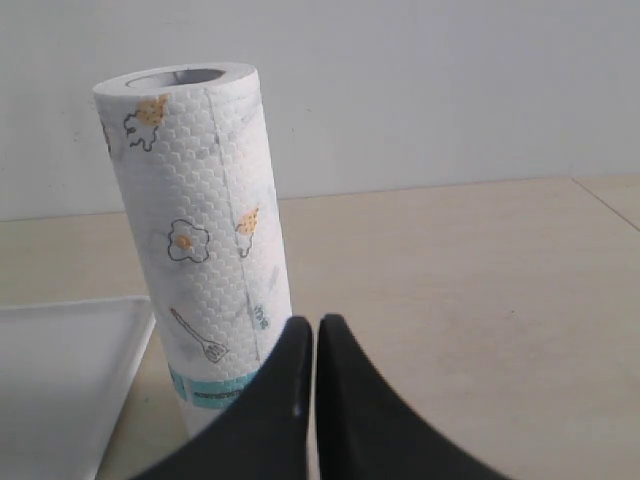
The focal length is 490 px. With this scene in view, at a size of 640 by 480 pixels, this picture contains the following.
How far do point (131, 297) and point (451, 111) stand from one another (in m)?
0.454

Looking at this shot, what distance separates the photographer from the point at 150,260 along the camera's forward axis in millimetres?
259

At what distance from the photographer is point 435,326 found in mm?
436

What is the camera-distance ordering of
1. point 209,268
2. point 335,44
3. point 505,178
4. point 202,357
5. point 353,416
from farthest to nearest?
point 505,178 → point 335,44 → point 202,357 → point 209,268 → point 353,416

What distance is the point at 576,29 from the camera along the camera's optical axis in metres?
0.607

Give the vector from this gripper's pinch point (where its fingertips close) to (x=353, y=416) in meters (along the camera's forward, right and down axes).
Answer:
(-0.046, 0.006, -0.002)

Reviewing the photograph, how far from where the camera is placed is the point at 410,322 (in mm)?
443

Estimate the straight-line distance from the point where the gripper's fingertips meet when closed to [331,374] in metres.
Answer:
0.031

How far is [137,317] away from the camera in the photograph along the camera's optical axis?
0.478 metres

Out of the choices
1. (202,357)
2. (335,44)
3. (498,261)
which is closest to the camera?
(202,357)

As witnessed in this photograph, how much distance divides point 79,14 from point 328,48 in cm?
29.8

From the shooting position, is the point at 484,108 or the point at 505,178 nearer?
the point at 484,108

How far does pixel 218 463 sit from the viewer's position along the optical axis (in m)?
0.061

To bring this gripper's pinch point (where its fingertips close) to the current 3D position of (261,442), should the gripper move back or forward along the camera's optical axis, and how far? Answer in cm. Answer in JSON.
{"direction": "back", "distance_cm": 5.3}

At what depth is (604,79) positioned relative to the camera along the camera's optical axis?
638mm

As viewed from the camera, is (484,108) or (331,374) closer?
(331,374)

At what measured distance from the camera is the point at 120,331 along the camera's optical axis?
1.512ft

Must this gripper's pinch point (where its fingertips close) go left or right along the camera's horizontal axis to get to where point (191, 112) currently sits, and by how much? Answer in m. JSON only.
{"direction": "left", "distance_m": 0.056}

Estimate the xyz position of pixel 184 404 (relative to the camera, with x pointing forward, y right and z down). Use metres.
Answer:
(0.303, -0.082, 0.113)

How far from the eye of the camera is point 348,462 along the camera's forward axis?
63mm

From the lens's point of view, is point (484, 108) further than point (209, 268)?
Yes

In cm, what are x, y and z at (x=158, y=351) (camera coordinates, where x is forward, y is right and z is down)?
(43.4, -14.0, 11.6)

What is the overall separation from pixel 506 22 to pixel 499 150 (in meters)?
0.166

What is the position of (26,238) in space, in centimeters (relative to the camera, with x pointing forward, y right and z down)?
(66.3, -38.9, 2.6)

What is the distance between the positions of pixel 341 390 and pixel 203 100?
6.68 inches

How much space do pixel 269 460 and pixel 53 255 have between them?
641 millimetres

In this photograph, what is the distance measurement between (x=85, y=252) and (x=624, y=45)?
2.348 ft
